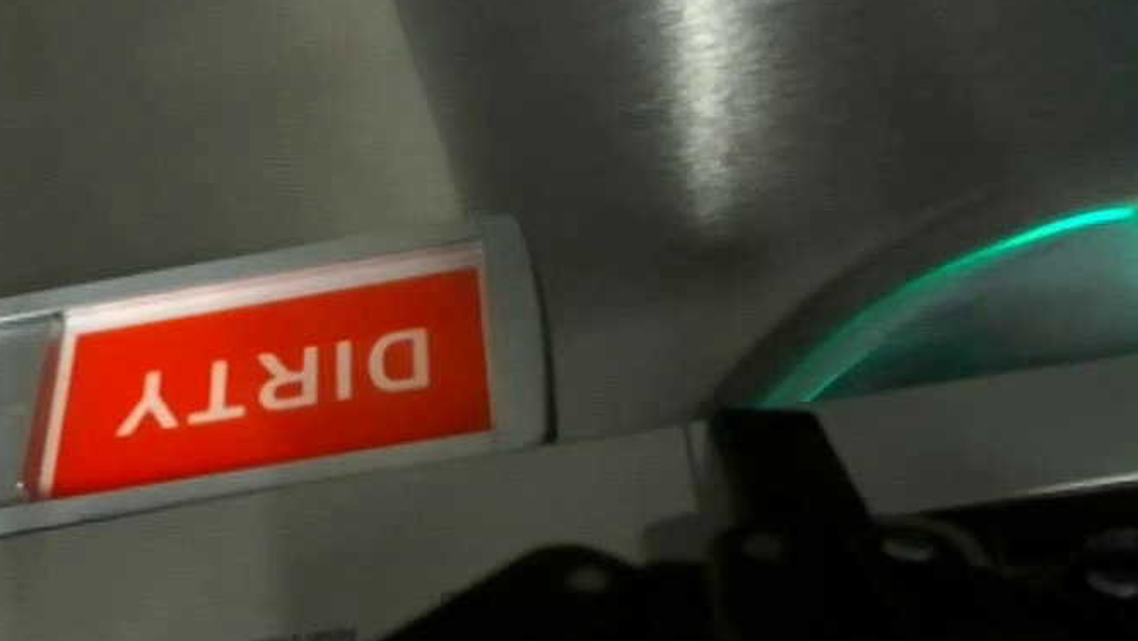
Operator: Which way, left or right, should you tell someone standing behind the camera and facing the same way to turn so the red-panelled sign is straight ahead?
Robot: Left.
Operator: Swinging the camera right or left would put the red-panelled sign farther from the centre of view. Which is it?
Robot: Right.
